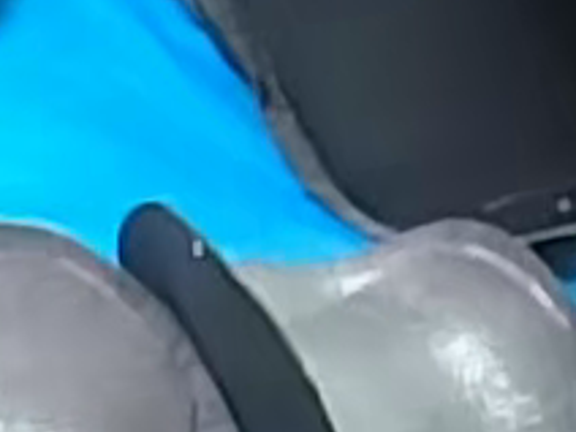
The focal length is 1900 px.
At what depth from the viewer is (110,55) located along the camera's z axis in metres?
0.595

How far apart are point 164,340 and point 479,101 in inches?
6.01

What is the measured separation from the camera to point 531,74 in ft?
1.801

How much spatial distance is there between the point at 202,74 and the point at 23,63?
5.5 cm

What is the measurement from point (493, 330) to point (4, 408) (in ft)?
0.391

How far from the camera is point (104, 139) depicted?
56.2cm

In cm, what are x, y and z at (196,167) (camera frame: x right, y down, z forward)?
(-2.6, -1.4, 55.5)

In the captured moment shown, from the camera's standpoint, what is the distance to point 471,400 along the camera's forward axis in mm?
452

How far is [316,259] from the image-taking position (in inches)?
20.06

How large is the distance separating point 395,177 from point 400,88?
26mm

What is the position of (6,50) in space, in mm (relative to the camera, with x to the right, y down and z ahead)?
(-87, -51, 596)

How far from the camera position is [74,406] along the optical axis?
44.5cm

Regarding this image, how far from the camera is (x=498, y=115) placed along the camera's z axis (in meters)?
0.546

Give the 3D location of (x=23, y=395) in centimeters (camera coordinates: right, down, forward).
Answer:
(-6.3, 4.3, 45.2)

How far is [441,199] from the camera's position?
1.766ft

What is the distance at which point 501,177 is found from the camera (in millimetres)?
543

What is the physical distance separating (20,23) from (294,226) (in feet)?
0.438

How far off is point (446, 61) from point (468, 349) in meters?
0.114
